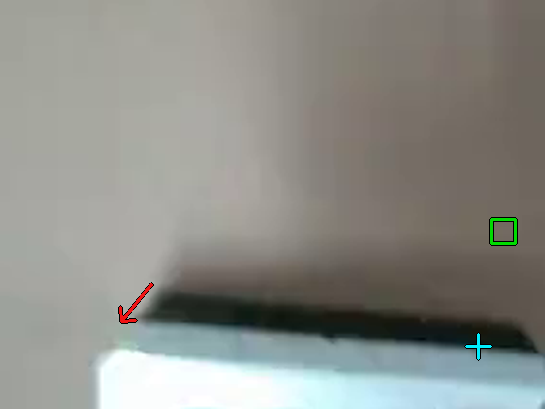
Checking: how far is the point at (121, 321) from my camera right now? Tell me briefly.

Depth: 344 mm.

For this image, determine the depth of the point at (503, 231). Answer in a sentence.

The depth is 315 mm.

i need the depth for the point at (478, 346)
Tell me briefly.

Around 303 mm.

